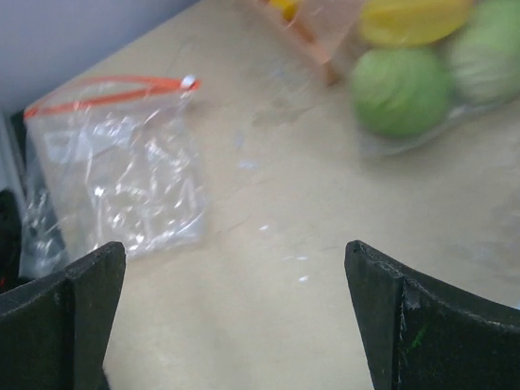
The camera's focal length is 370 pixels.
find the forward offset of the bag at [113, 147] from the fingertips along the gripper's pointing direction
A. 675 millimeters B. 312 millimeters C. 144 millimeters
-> B
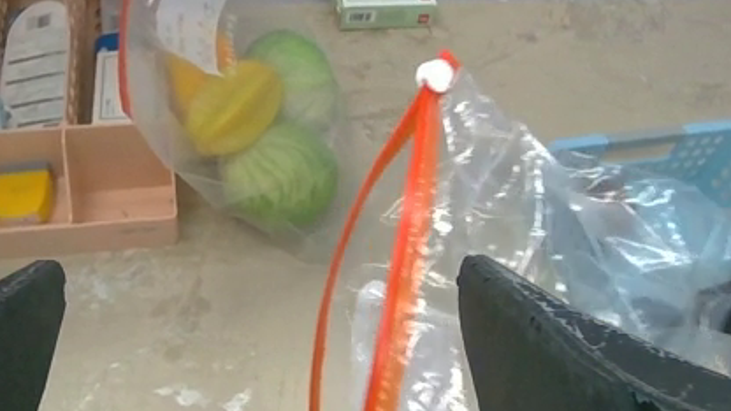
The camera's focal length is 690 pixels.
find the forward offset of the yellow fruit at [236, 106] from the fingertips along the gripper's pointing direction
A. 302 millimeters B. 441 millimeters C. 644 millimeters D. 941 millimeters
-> A
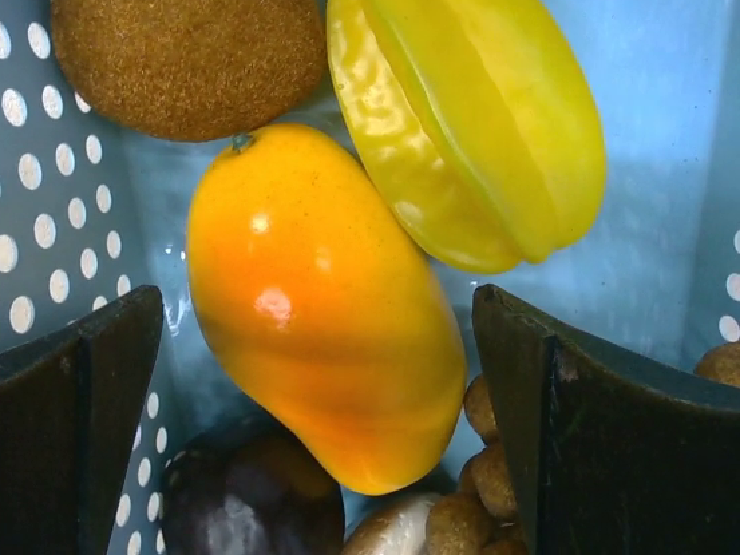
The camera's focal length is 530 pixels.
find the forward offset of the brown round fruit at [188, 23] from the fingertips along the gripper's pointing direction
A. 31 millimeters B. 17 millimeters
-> A
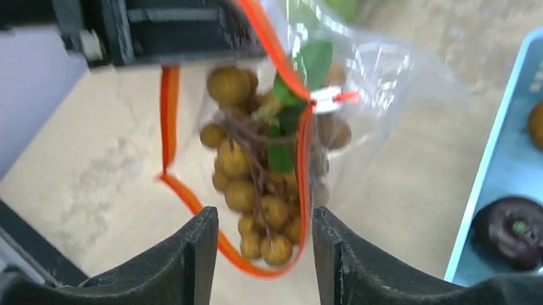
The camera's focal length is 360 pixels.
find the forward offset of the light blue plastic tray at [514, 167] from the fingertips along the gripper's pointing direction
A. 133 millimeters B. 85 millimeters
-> A
